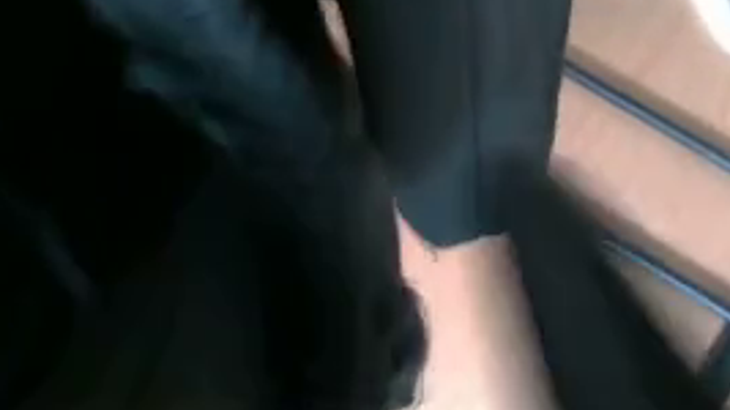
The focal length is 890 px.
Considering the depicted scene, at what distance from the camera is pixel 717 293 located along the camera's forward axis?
1158 mm

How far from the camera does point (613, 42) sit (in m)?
1.251

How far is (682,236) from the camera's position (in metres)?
1.180

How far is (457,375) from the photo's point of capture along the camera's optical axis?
3.868 feet

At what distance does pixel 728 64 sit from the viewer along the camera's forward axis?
1225 millimetres

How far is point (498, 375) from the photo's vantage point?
3.839 ft

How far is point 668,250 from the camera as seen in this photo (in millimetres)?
1178

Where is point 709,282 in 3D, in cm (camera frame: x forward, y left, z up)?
(116.3, -43.6, -9.9)

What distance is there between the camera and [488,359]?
1176 millimetres

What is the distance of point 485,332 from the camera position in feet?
3.883
